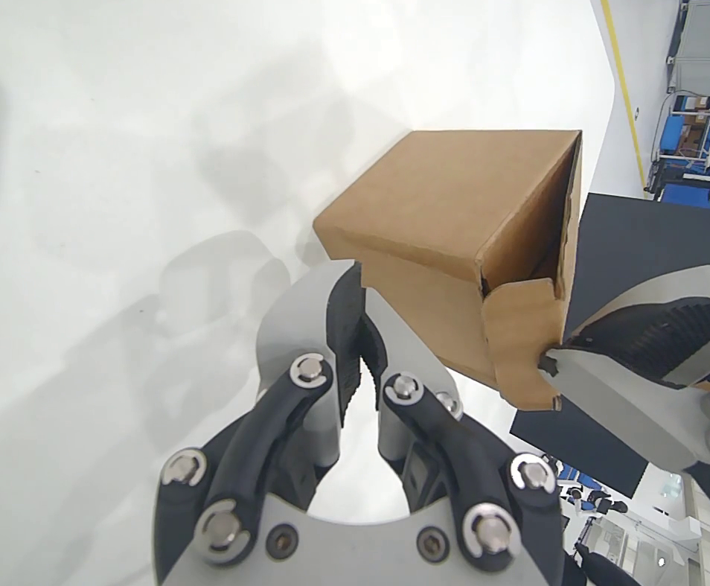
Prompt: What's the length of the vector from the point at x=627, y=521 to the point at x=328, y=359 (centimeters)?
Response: 678cm

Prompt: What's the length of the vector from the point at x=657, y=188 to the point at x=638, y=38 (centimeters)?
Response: 329cm

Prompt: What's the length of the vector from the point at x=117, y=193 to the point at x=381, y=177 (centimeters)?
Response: 10cm

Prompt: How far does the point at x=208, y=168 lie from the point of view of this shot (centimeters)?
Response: 12cm

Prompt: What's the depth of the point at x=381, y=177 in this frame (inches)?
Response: 6in

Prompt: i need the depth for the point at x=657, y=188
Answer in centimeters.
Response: 530cm

